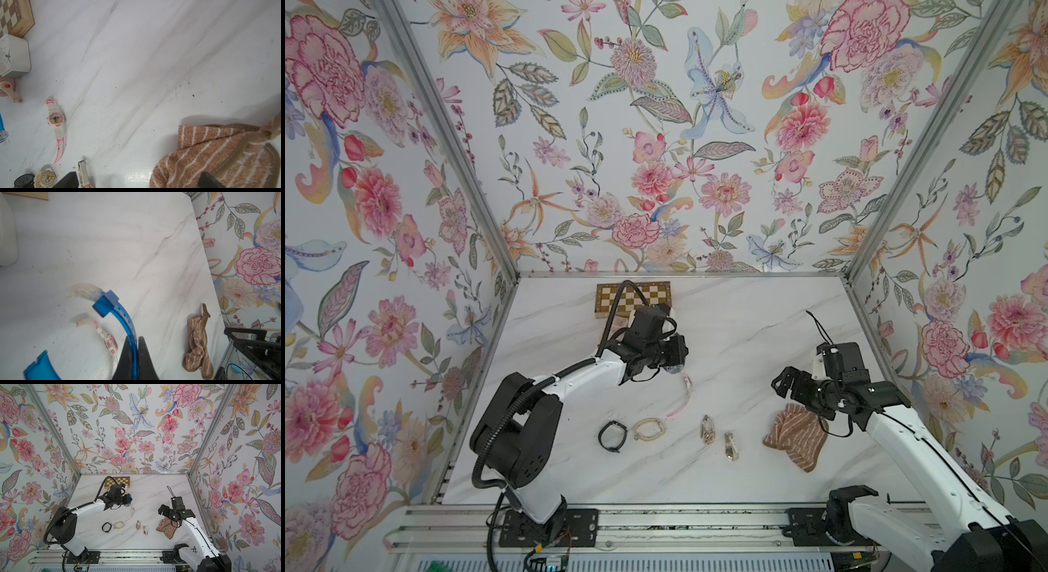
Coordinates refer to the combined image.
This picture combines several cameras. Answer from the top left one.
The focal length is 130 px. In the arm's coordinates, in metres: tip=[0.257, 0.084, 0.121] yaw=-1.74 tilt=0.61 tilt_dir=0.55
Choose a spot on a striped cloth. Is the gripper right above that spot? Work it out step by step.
Striped cloth: at (215, 156)
Going straight down, the gripper lands at: (168, 142)
Gap right in the image ≈ 0.061 m
Gap up in the image ≈ -0.004 m
Image right, in the arm's axes = (cos(yaw), sin(yaw)) = (cos(-1.74), sin(-1.74)) = (-0.168, -0.986)
Image up, in the arm's axes = (-sin(yaw), cos(yaw)) = (0.986, -0.168)
Move = gap right * image right + gap up * image up = 0.061 * (-0.168, -0.986) + (-0.004) * (0.986, -0.168) = (-0.014, -0.059) m
Goal = tip + move = (0.257, 0.084) + (-0.014, -0.059) = (0.243, 0.025) m
Length of the move = sqrt((-0.014)^2 + (-0.059)^2) = 0.061 m
Lined up (within 0.02 m)? 0.061 >= 0.02, so no
